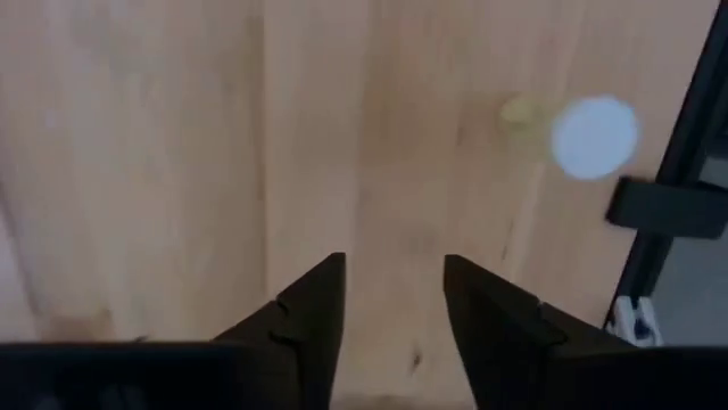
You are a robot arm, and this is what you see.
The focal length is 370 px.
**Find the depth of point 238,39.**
around 17.0 cm

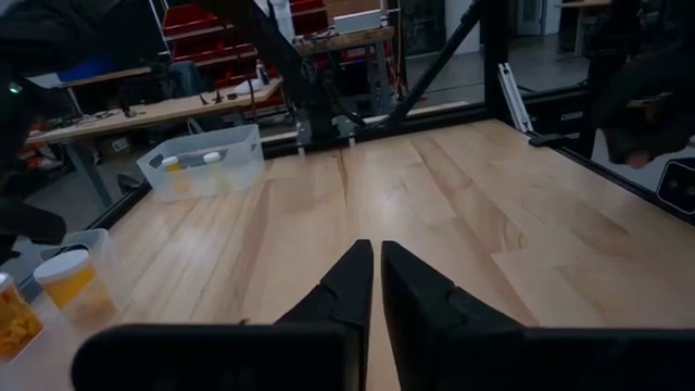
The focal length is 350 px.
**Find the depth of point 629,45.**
around 68.1 cm

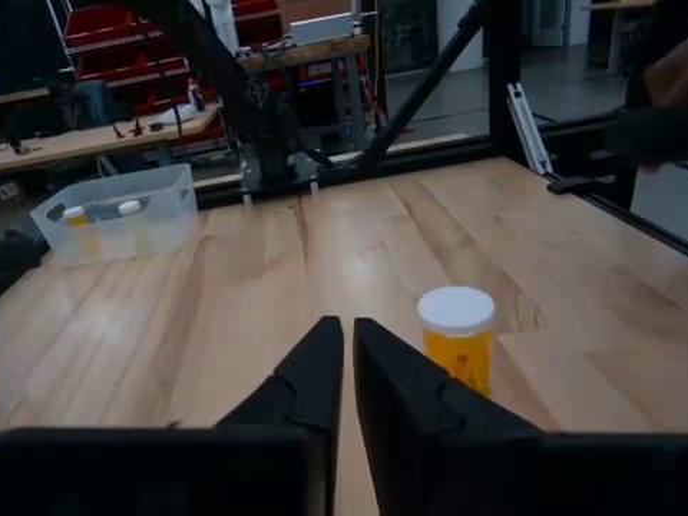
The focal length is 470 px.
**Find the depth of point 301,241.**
around 56.8 cm

